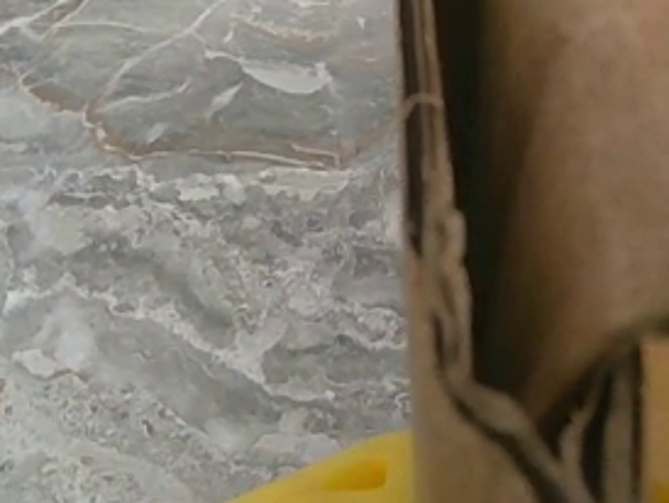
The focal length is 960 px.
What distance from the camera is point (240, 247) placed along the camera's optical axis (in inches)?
10.28

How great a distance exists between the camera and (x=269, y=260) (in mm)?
257

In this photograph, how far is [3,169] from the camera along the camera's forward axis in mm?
289

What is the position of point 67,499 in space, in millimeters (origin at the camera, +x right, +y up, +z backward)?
(-58, -54, -228)

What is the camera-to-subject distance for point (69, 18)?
0.326 m

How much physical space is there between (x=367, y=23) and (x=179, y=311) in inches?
4.51

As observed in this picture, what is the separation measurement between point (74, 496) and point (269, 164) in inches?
3.94

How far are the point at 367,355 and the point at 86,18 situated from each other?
163 mm

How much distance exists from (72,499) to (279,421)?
4.8 centimetres

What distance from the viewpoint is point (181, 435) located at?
0.232 m

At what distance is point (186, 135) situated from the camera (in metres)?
0.288

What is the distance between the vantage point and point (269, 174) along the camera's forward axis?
0.274 metres

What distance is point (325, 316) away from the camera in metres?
0.245

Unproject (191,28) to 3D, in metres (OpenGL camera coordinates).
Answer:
(-0.046, 0.073, -0.315)

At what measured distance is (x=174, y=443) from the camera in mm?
231

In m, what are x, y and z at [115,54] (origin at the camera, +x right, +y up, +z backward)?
(-0.069, 0.063, -0.312)
